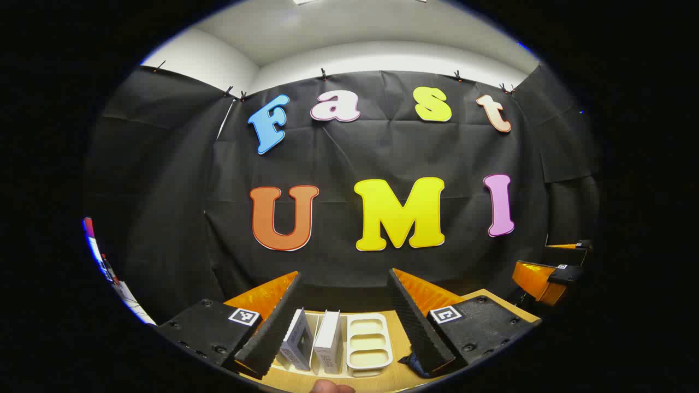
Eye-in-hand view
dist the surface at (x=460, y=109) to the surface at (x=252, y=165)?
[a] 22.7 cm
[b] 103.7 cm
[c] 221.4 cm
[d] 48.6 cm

b

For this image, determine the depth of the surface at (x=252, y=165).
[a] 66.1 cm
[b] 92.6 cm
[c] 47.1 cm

a

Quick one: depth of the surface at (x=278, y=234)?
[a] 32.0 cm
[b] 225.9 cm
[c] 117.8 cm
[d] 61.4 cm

d

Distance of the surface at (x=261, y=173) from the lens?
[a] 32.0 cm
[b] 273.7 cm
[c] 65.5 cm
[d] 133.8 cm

c

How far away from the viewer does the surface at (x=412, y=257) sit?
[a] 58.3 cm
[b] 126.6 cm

a

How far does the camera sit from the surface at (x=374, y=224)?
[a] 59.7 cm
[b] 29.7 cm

a

